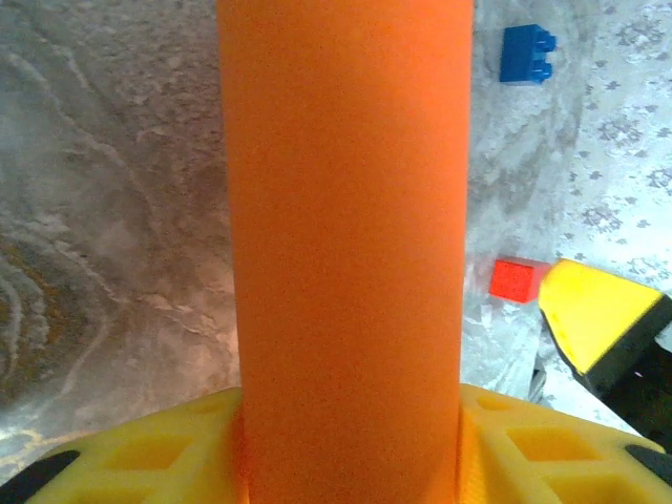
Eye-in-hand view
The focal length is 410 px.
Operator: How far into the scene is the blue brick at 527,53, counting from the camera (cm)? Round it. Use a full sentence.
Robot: The camera sees the blue brick at 527,53 at a depth of 25 centimetres.
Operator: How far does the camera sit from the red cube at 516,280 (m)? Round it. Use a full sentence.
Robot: In camera coordinates, the red cube at 516,280 has a depth of 0.32 metres.
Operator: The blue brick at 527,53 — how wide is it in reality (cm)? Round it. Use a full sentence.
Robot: The estimated width of the blue brick at 527,53 is 3 centimetres.
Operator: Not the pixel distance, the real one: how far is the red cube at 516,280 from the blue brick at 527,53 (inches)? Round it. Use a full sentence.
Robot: The 3D distance between the red cube at 516,280 and the blue brick at 527,53 comes to 6 inches.
